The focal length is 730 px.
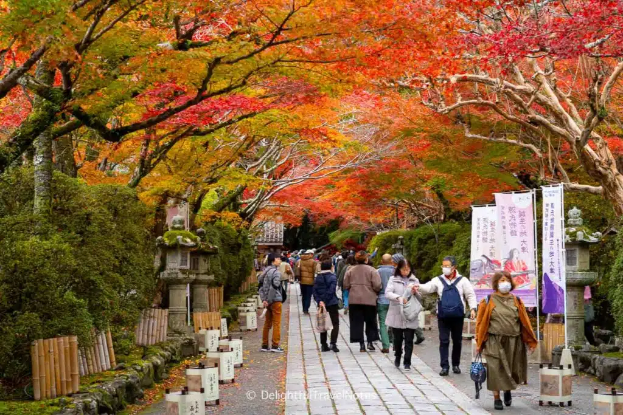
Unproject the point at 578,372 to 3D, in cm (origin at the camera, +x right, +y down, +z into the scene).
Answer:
(431, 266, 1170)

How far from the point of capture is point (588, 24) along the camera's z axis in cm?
1120

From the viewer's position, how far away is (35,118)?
8.30m

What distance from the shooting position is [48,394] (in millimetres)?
7352

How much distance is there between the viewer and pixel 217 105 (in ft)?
42.6

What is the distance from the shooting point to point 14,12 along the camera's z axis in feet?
22.6

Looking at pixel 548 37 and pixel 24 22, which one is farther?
pixel 548 37

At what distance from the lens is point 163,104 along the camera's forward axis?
11.7 m

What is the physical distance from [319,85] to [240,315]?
9.39 metres

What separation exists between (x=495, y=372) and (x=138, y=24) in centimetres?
635

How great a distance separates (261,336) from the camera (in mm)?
17109

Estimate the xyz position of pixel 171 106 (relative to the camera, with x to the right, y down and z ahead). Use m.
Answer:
(-2.27, -1.64, 11.80)

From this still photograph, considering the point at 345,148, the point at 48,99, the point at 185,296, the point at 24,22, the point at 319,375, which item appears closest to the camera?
the point at 24,22

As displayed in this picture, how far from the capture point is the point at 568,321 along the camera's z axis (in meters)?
12.8

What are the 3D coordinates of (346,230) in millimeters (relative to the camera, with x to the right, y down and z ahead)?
(2206, 1458, 45812)

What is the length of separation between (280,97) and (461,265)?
28.3 feet

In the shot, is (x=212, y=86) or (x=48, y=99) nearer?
(x=48, y=99)

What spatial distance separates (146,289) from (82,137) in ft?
18.1

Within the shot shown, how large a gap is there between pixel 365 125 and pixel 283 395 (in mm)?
14220

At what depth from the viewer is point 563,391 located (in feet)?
27.7

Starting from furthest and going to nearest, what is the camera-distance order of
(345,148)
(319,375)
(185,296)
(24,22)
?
(345,148), (185,296), (319,375), (24,22)

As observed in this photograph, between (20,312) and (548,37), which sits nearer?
(20,312)

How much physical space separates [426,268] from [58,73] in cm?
1692
